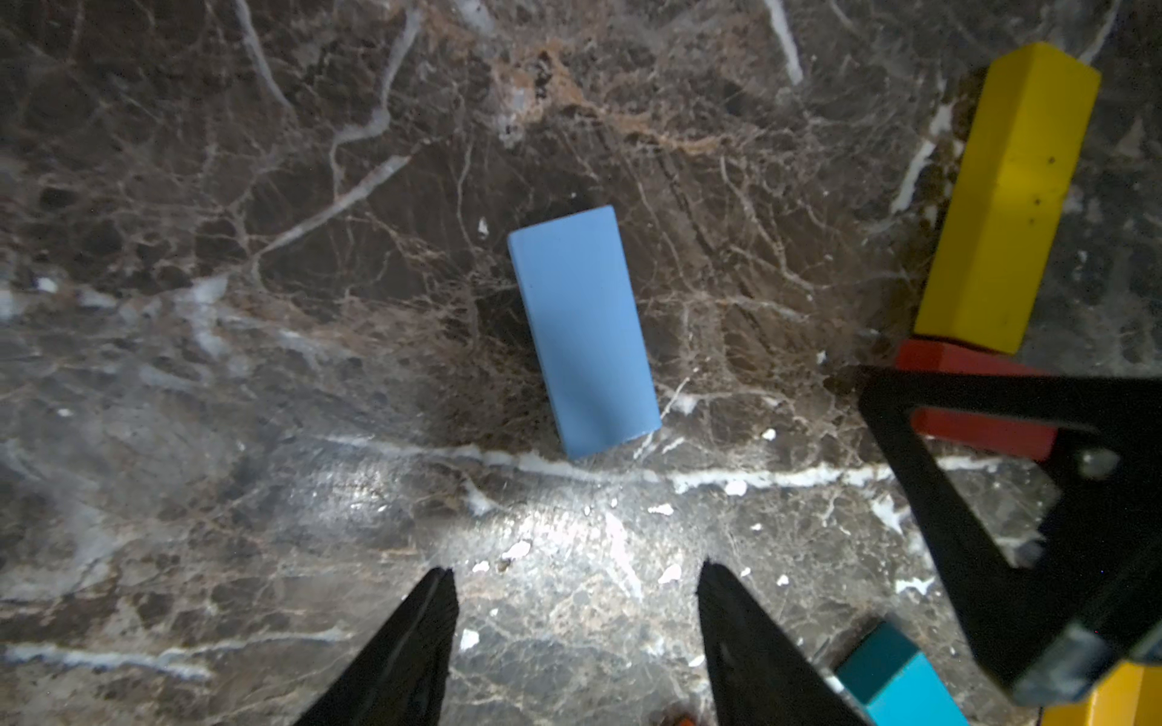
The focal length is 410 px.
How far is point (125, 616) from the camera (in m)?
0.110
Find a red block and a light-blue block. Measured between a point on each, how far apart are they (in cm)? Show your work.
Red block: at (998, 434), depth ≈ 14.1 cm
Light-blue block: at (566, 253), depth ≈ 10.7 cm
Offset in the image plane ≈ 15.8 cm
Depth offset = 14.1 − 10.7 = 3.4 cm
Distance = √(offset in the image plane² + depth offset²) = √(15.8² + 3.4²) = 16.2 cm
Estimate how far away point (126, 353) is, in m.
0.103
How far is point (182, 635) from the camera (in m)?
0.113
